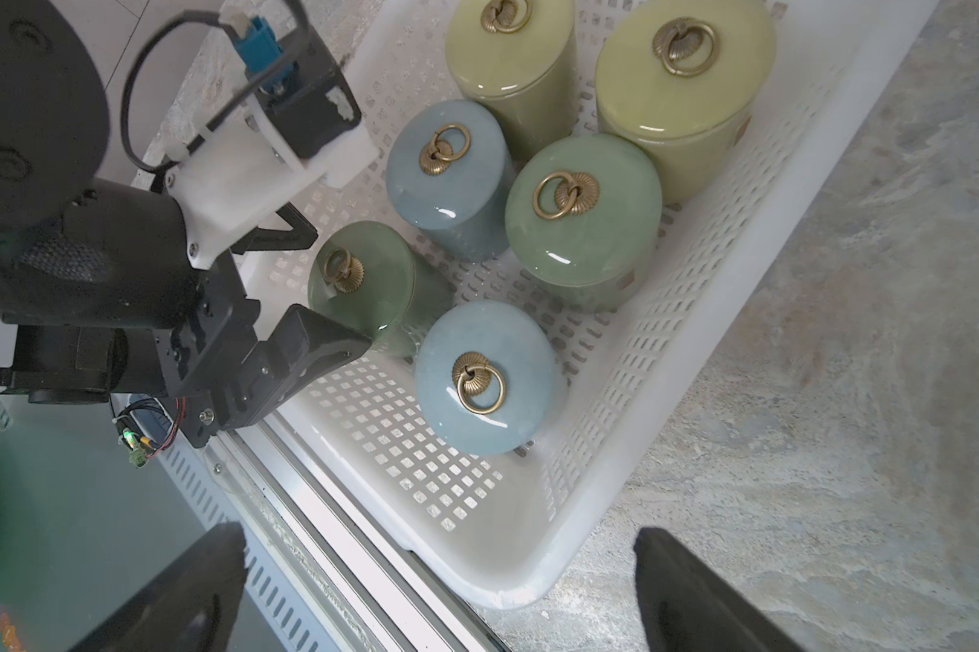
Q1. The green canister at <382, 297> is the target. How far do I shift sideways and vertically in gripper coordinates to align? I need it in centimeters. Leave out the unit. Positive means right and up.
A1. [-3.7, -2.3]

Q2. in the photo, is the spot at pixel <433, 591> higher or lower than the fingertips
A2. lower

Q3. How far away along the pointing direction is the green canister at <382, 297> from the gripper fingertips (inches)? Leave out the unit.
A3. 6.7

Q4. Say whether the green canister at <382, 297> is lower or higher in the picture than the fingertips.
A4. higher

